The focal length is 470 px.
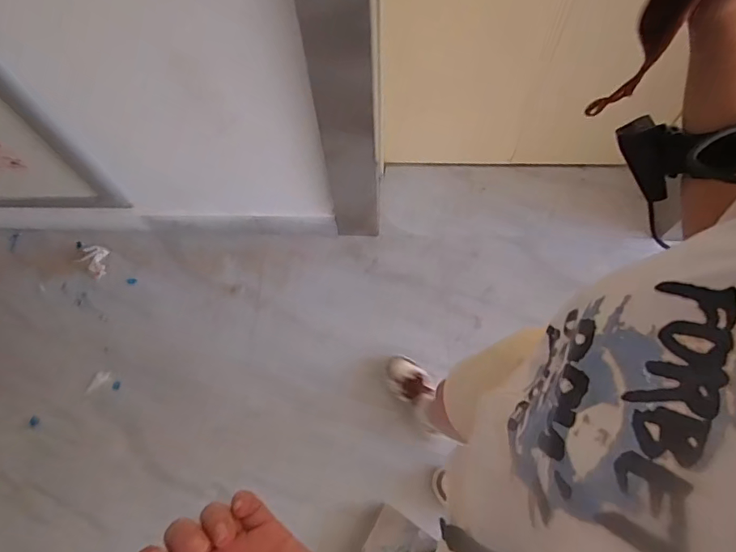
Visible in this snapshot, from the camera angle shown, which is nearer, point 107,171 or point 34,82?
point 34,82

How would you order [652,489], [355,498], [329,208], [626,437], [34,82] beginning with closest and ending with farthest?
[652,489]
[626,437]
[34,82]
[355,498]
[329,208]

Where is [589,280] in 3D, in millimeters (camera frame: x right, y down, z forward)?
(689, 14, 1470)

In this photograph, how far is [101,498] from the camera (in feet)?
4.290

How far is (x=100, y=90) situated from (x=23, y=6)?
0.657 ft

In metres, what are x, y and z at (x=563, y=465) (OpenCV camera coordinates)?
(0.099, 0.096, 0.239)

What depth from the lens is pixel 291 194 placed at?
142.1 centimetres

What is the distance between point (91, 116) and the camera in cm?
115.4

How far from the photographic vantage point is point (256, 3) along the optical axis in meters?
0.922

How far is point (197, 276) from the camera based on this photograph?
149.1 cm

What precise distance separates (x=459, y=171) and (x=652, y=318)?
152.4 centimetres

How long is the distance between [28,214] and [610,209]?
6.301 feet

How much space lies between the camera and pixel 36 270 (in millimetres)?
1582

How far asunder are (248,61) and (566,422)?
40.96 inches

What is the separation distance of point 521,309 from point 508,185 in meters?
0.449

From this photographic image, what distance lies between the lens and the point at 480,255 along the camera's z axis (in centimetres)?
156.4

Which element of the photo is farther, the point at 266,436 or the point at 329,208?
the point at 329,208

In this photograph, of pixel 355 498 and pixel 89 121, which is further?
pixel 355 498

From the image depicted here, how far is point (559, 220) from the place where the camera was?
5.126ft

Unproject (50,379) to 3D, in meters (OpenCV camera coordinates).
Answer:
(-0.968, 0.315, 1.445)

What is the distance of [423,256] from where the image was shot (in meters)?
1.567

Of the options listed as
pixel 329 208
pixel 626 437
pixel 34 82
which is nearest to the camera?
pixel 626 437

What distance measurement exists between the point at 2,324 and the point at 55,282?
0.682ft
